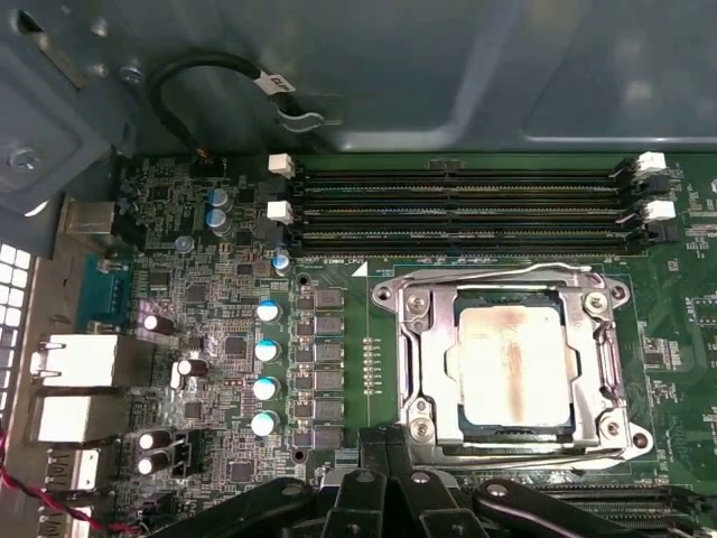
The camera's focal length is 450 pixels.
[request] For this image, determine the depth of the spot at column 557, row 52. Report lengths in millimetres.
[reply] 138 mm.
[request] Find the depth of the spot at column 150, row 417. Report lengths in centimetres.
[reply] That's 16.6 cm.
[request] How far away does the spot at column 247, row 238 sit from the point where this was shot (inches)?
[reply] It's about 7.2 in away.
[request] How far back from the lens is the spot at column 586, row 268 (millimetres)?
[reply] I'd say 175 mm.
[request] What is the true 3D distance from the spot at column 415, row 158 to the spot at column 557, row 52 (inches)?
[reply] roughly 2.7 in
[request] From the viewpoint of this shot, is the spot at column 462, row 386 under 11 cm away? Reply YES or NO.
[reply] NO
